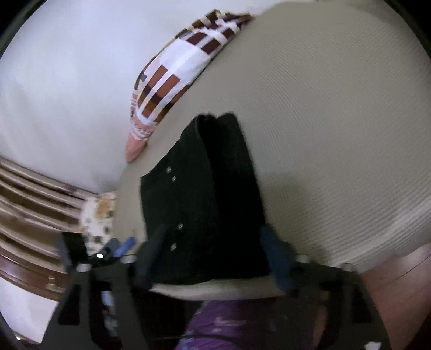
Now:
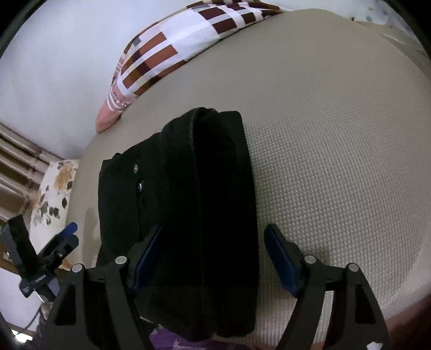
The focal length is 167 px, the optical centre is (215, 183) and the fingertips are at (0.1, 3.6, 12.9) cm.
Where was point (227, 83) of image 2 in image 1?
[225, 94]
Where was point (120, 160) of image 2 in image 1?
[156, 169]
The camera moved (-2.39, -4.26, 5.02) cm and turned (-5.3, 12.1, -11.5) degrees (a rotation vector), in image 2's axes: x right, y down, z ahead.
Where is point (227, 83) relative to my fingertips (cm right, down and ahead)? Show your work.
Match in image 1: (225, 94)
Lens distortion: too large to triangulate
Depth by eye ≈ 23.1 cm
Right of the camera ≈ 1.9 cm
Down from the camera ≈ -16.0 cm
From the fingertips = (right, down, depth) - fingertips = (1.9, -16.0, 23.1) - (0.1, 3.6, 12.9) = (1.8, -19.6, 10.2) cm
Between the fingers? no
